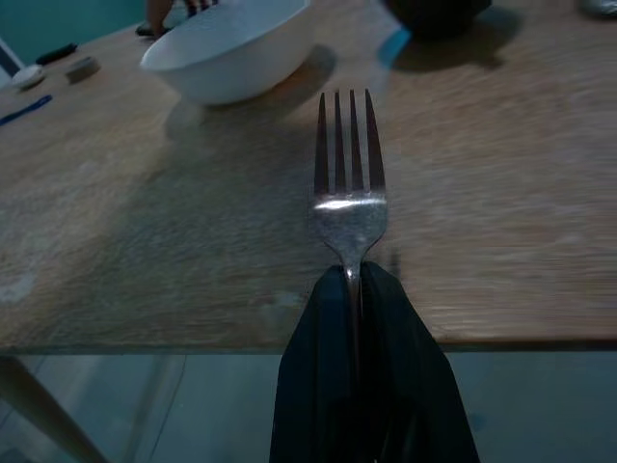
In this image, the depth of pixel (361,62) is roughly 301 mm.
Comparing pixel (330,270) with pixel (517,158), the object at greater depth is pixel (517,158).
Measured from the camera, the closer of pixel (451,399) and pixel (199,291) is pixel (451,399).
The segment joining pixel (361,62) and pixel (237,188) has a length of 145 mm.
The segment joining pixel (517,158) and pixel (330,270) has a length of 128 mm.
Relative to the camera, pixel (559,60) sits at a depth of 221 mm.
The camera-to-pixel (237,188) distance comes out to 241 mm.
